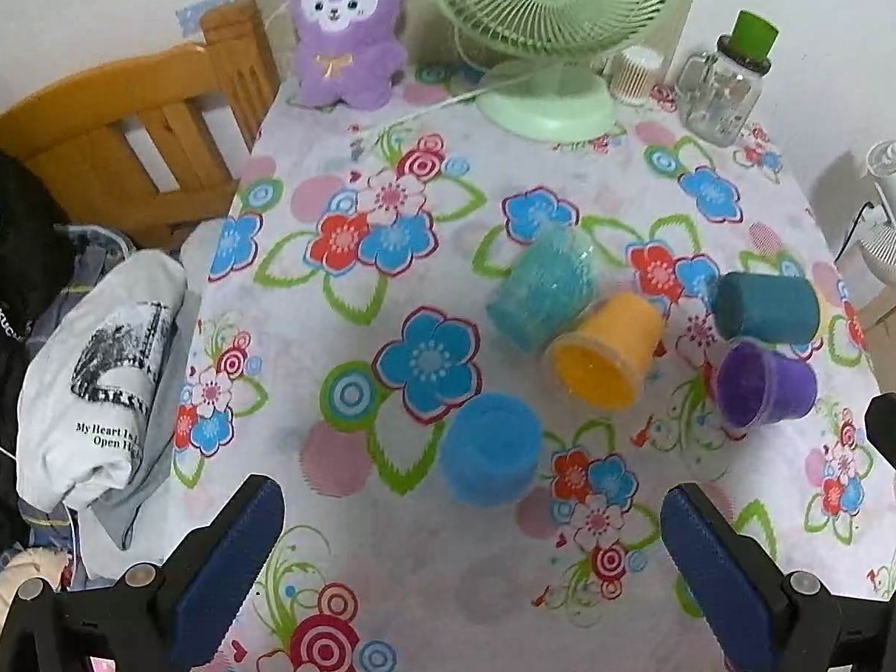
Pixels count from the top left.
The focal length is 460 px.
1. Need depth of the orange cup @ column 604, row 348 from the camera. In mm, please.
The camera is 289 millimeters from the orange cup @ column 604, row 348.
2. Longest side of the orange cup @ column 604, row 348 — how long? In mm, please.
My estimate is 93 millimeters.
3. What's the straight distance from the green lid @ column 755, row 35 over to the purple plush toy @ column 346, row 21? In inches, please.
roughly 18.2 inches
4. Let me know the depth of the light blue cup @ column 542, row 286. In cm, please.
It's 32.3 centimeters away.
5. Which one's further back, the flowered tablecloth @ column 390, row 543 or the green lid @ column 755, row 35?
The green lid is the more distant one.
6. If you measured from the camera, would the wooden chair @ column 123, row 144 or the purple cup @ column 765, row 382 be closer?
It's the purple cup.
